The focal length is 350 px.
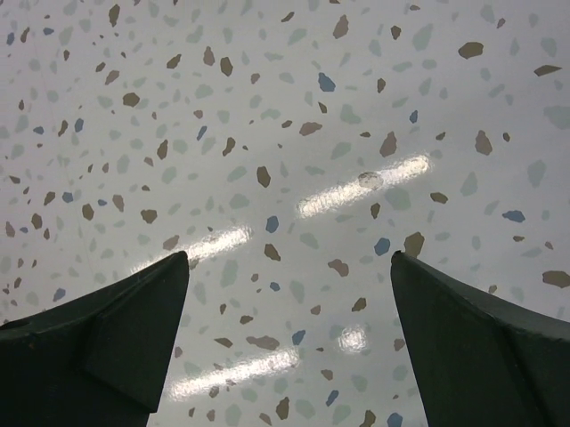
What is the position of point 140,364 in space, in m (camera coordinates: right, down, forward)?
(-0.044, 0.043, 0.102)

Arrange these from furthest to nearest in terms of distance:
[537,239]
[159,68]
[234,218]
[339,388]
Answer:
[159,68], [234,218], [339,388], [537,239]

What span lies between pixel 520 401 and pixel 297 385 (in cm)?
27.1

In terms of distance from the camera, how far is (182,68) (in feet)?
1.18

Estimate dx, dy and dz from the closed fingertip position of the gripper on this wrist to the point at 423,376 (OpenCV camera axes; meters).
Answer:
(0.044, 0.034, -0.036)

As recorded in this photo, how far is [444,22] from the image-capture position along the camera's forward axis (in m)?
0.30

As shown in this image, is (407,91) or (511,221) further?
(407,91)

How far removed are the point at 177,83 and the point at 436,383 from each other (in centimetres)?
35.7

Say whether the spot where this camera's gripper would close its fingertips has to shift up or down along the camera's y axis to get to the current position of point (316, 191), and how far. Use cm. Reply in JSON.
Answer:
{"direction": "up", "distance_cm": 4.2}

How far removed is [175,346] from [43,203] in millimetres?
227

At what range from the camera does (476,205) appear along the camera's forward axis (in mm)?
282

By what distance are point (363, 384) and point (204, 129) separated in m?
0.28

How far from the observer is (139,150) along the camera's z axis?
365mm

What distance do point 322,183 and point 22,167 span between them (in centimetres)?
35.5

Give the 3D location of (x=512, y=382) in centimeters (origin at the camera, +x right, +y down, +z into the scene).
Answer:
(4.3, 3.2, 6.8)

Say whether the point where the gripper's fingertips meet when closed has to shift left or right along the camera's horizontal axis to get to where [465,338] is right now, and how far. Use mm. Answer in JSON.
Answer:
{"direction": "right", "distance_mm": 44}

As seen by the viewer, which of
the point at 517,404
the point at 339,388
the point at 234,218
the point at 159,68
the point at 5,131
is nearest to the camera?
the point at 517,404

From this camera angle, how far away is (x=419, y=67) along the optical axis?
30.0cm

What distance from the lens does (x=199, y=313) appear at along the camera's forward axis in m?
0.34

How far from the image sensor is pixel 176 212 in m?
0.35

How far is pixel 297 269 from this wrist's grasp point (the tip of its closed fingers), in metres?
0.17

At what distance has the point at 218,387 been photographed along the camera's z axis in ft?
1.08

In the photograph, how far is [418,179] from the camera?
0.967ft

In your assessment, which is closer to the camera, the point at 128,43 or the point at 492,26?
the point at 492,26

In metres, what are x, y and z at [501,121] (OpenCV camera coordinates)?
(0.170, -0.079, 0.281)

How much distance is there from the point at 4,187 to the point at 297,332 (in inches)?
15.14
